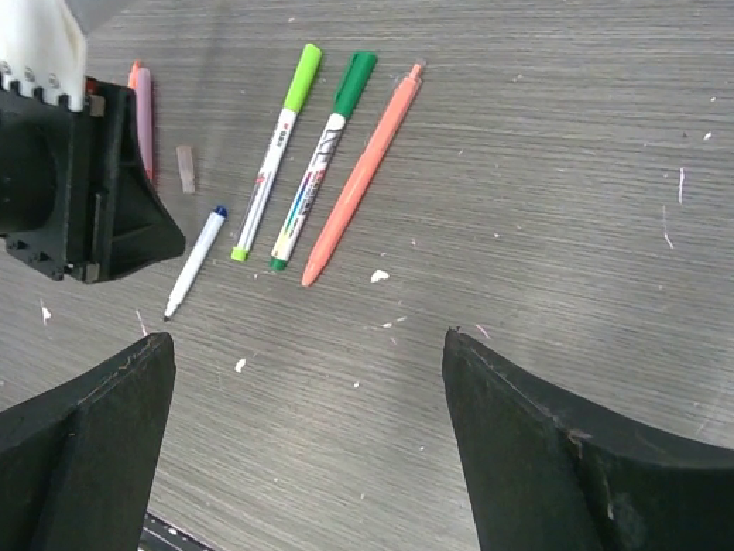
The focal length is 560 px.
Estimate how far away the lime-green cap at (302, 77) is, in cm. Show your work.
True span ≈ 4.2 cm
Endpoints: (291, 110), (315, 45)
Span in pixels = sqrt((315 - 291)^2 + (110 - 45)^2) = 69 px
Distance from the camera = focal length * true span / span in pixels = 560 * 4.2 / 69 = 34.1 cm
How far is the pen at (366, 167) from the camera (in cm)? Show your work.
True span ≈ 14.5 cm
Endpoints: (304, 286), (421, 62)
Span in pixels = sqrt((421 - 304)^2 + (286 - 62)^2) = 253 px
Distance from the camera = focal length * true span / span in pixels = 560 * 14.5 / 253 = 32.1 cm
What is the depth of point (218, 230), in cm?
37.0
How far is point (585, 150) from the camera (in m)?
0.276
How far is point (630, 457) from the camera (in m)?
0.066
